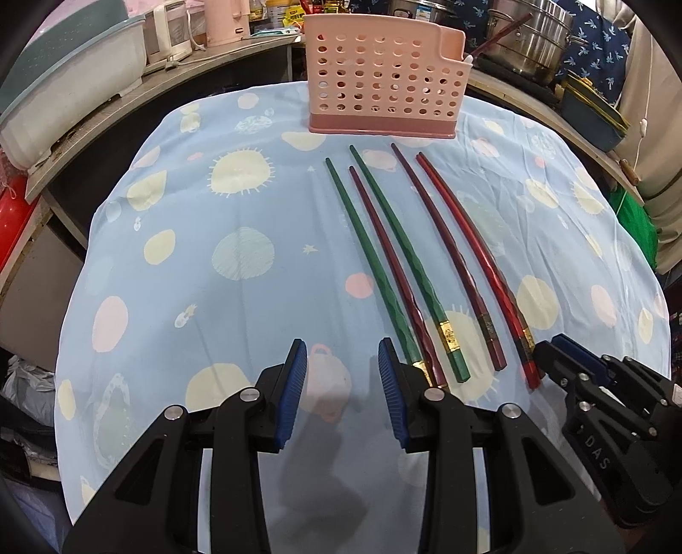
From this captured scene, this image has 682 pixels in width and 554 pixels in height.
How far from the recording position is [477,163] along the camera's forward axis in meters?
0.250

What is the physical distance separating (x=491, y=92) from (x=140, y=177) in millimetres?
693

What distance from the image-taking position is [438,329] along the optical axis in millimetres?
154

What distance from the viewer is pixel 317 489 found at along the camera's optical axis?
0.104 m

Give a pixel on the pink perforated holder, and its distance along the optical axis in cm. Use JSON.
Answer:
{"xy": [384, 77], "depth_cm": 21.3}

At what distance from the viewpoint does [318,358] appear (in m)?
0.146

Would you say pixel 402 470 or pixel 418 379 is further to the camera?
pixel 402 470

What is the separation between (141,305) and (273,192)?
0.472 ft

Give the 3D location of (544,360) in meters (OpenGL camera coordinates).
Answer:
(0.134, -0.056, -0.128)

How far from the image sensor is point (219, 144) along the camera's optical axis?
260mm

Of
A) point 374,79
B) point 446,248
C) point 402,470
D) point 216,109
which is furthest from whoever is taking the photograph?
point 216,109

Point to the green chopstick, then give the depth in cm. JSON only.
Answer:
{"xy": [370, 254], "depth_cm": 18.3}

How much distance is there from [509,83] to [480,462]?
0.900m

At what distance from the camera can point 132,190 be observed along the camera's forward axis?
0.206m

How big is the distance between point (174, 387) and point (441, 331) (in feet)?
0.559

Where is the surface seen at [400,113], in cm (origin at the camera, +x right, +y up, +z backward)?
(6.6, 18.5, -25.1)

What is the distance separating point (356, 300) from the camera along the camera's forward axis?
0.165 meters

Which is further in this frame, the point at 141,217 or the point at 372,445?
the point at 141,217

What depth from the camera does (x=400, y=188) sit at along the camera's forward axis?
0.723 ft
